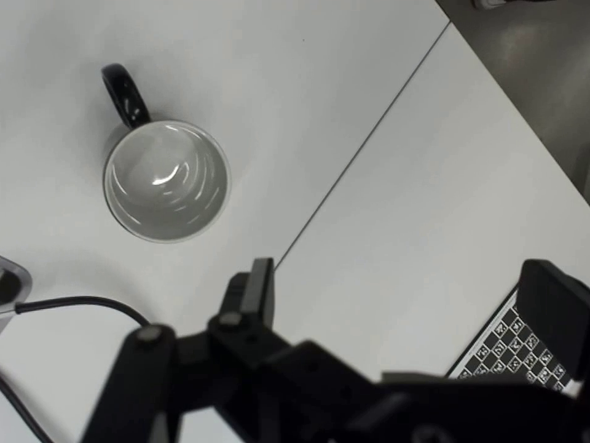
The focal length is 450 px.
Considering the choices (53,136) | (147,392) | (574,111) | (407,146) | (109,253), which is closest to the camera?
(147,392)

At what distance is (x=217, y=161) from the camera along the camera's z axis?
1.196 ft

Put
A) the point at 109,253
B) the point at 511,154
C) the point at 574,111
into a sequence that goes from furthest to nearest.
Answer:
the point at 574,111 > the point at 511,154 > the point at 109,253

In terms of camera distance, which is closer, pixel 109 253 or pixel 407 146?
pixel 109 253

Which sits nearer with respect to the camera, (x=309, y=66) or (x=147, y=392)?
(x=147, y=392)

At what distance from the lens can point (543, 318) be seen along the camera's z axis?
0.14 m

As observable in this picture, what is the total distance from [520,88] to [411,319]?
4.283 feet

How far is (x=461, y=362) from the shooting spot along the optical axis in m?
0.59

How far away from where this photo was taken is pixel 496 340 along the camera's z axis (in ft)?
1.99

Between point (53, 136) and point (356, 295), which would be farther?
point (356, 295)

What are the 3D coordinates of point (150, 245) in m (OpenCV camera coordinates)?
(-0.127, 0.022, 0.404)

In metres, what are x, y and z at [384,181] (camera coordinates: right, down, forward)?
(0.096, -0.043, 0.480)

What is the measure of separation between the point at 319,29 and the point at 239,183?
0.16 meters

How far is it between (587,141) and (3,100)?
77.56 inches

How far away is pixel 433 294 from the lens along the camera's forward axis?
54.5 centimetres

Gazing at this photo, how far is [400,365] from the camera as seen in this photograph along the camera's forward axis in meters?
0.55

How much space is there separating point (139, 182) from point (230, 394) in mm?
304

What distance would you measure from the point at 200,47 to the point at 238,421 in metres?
0.34

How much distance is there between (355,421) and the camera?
7.7cm

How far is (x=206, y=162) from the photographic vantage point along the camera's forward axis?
0.39m

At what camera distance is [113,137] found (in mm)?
373

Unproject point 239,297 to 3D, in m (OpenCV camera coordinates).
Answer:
(-0.016, 0.022, 0.134)

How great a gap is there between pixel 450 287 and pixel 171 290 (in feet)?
1.10
